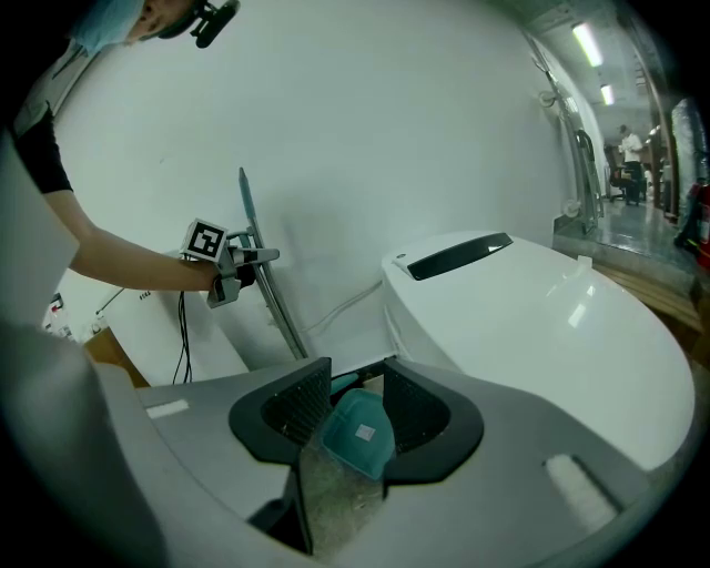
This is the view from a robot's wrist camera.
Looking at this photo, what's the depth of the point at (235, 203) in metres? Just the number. 0.375
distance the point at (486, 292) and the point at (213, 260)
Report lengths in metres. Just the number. 0.447
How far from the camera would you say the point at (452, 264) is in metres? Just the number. 0.289
